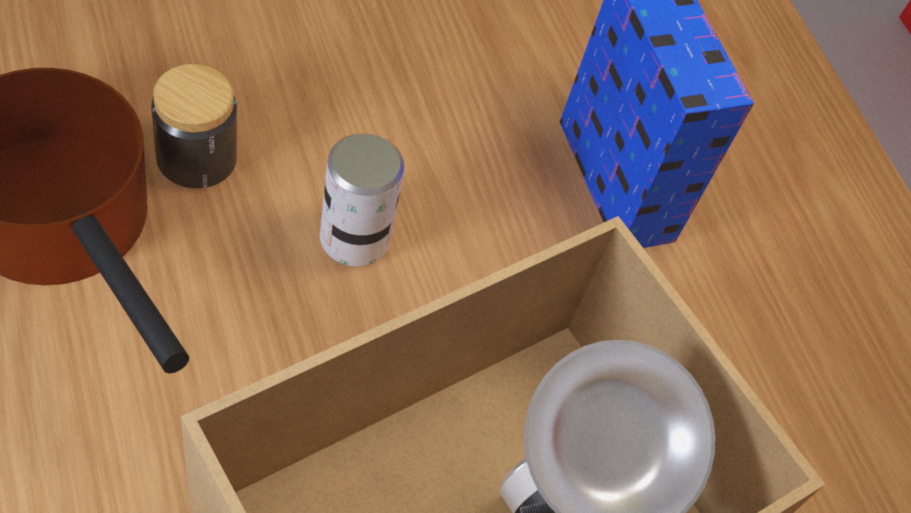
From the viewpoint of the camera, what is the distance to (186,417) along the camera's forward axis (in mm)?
797

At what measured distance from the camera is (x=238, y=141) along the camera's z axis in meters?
1.14

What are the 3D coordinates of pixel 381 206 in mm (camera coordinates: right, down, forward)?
(-63, -43, 1006)

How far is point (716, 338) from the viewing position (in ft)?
3.62

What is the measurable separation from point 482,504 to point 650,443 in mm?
164

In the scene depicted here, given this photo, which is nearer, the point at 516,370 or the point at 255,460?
the point at 255,460

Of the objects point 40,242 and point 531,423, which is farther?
point 40,242

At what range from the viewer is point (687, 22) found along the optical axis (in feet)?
3.34

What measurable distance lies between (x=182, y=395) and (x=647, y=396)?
0.39 metres

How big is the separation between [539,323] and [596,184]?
0.20 metres

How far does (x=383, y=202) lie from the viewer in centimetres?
100.1

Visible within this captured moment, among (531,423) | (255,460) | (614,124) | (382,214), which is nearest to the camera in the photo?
(531,423)

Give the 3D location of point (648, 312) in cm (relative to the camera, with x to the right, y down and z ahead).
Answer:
(15.7, 4.5, 94.8)

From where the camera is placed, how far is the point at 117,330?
1.01m

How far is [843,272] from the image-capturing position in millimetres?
1168

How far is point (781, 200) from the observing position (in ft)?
3.96

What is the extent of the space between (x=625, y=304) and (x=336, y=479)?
28.0 cm
